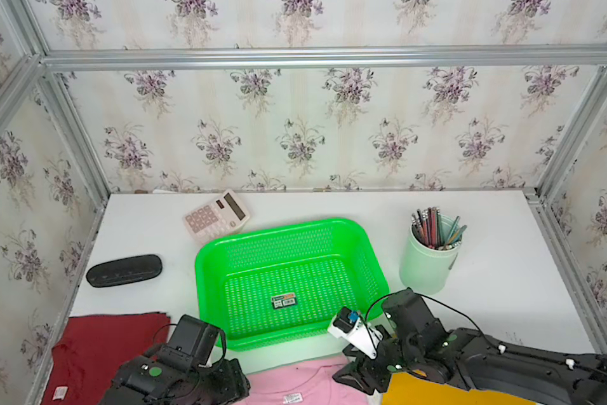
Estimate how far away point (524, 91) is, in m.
1.06
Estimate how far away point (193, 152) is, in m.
1.18
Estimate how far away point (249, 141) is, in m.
1.16
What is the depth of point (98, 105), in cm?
108.4
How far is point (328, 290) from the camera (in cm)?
103.7
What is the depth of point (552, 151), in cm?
118.1
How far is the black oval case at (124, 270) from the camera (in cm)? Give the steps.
Physical size ≈ 16.5 cm
Opposite edges: (86, 278), (161, 262)
Size in the image = √((161 - 86)² + (278 - 262)²) = 77 px
Focal length ≈ 460 px
Distance = focal length × physical size / size in the image = 460 × 16.5 / 77 = 98.6 cm
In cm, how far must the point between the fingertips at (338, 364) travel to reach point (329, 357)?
7.0
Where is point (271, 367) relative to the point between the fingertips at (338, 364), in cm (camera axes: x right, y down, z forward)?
-12.9, 2.3, 5.9
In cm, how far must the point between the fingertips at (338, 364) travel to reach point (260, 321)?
21.3
